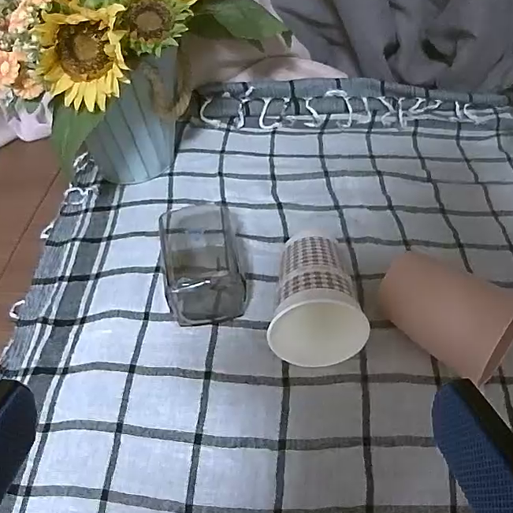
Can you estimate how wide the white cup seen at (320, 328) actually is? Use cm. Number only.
5.9
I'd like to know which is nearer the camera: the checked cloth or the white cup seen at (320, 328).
checked cloth
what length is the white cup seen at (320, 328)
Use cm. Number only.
10.1
